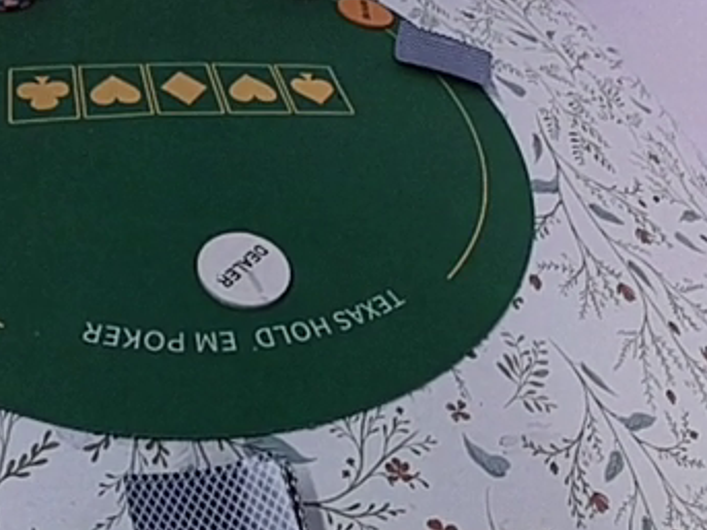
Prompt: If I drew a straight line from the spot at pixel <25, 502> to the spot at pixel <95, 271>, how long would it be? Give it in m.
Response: 0.119

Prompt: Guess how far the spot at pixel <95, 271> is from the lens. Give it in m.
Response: 0.323

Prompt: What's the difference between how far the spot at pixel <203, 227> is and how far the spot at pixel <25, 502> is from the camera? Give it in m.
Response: 0.118

